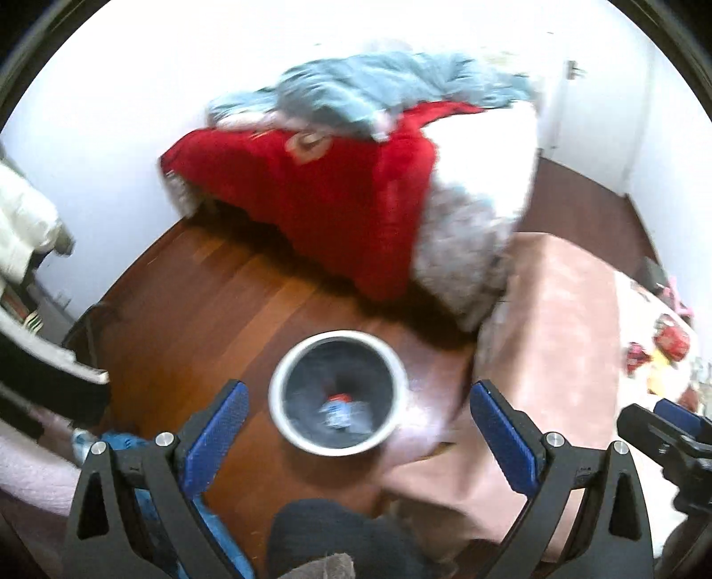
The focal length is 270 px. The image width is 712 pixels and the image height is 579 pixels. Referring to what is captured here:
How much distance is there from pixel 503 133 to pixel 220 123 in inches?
45.95

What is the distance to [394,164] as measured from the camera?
0.56 metres

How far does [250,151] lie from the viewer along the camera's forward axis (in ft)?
2.49

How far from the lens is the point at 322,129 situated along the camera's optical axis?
640 mm

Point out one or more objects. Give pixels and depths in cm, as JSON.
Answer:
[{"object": "red cap", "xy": [340, 398], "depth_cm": 69.8}, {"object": "red blanket", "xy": [321, 196], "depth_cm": 70.5}, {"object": "round white-rimmed trash bin", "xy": [285, 379], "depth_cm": 51.3}]

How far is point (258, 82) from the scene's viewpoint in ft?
4.01

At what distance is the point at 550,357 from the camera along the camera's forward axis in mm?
317

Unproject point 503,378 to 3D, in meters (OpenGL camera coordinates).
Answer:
(0.209, -0.111, -0.344)

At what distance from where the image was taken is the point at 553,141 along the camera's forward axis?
163.8 centimetres

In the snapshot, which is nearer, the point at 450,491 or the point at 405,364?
the point at 450,491

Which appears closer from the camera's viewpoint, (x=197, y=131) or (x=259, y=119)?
(x=259, y=119)

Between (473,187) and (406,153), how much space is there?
0.17 m

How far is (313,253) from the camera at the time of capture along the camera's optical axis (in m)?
0.90

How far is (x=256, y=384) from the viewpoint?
77.5 centimetres

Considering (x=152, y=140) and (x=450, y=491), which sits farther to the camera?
(x=152, y=140)

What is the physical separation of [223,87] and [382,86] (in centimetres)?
118.9

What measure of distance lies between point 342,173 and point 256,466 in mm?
817

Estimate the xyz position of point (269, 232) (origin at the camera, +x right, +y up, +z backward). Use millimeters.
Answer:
(-416, 325, -1209)
